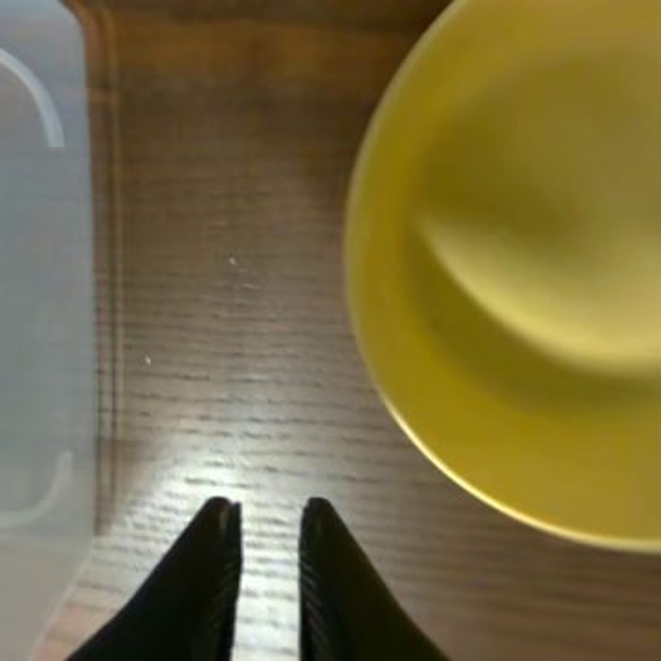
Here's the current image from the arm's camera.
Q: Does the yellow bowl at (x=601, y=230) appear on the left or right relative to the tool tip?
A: right
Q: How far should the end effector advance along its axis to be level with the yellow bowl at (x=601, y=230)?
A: around 7.3 cm
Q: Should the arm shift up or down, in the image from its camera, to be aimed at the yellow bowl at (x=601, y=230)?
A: up
